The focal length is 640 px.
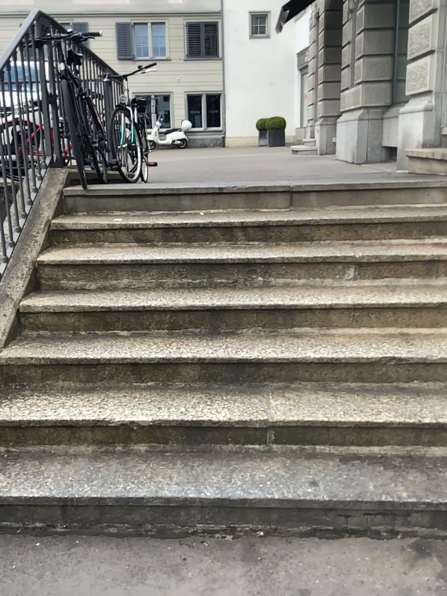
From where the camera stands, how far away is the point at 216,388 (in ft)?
9.83

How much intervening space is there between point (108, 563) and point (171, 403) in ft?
2.50

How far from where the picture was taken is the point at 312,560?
2.37m

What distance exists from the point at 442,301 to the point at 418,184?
3.47 ft

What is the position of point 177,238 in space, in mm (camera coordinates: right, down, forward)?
(-283, -368, 3919)

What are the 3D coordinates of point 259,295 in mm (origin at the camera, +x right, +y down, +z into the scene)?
(188, -14, 3424)

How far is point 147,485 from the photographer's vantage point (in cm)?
258

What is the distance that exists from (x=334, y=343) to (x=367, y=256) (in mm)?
779

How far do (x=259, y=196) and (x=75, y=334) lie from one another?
1.55 meters

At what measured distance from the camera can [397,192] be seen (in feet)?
13.2

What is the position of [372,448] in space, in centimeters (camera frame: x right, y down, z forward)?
(64, 64, 273)

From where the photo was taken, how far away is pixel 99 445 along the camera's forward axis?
280 centimetres

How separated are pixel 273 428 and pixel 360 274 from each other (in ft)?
3.81

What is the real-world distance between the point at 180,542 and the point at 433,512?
3.24ft

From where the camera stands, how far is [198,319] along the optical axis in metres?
3.37

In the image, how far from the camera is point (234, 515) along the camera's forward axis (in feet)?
8.37

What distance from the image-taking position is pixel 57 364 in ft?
10.3

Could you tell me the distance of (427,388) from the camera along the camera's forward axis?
2.94 m
